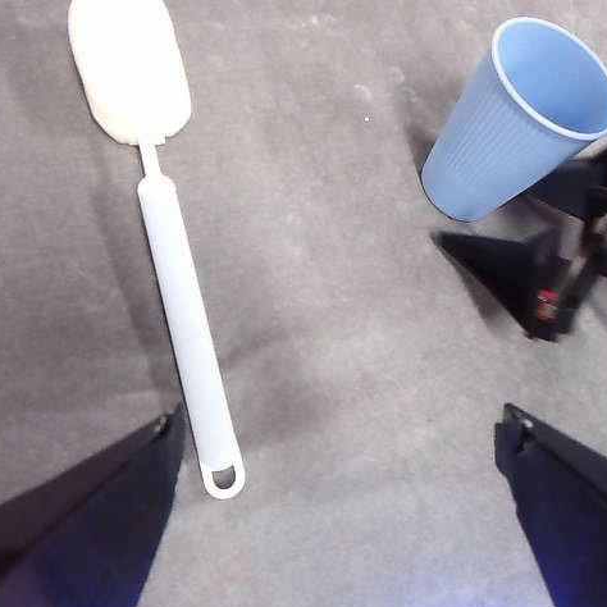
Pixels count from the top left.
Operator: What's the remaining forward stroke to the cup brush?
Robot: About 0.152 m.
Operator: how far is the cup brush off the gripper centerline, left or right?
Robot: Left: 0.081 m.
